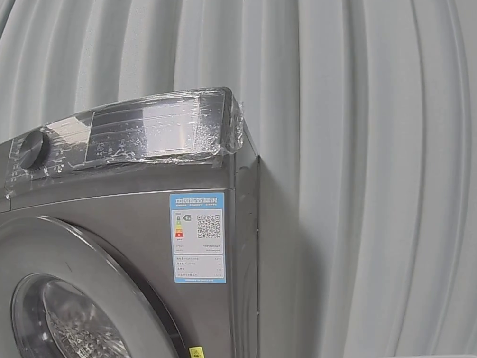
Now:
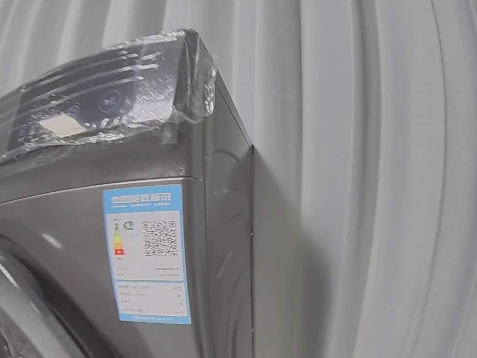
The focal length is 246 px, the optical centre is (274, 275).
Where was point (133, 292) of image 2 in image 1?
[187, 262]
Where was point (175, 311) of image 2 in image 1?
[216, 274]
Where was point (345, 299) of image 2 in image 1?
[337, 285]
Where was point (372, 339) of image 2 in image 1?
[363, 322]
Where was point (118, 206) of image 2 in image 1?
[180, 205]
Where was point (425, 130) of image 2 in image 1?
[406, 140]
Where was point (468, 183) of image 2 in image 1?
[445, 185]
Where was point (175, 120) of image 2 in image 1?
[221, 154]
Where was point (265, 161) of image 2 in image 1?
[269, 169]
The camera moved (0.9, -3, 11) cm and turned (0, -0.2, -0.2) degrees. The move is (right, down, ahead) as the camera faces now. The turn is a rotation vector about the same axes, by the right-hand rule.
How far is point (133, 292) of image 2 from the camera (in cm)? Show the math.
In image 1: (187, 262)
Lens distortion: too large to triangulate
Estimated depth ≈ 18.8 cm
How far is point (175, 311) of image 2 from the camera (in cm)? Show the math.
In image 1: (216, 274)
Lens distortion: too large to triangulate
Estimated depth ≈ 19.2 cm
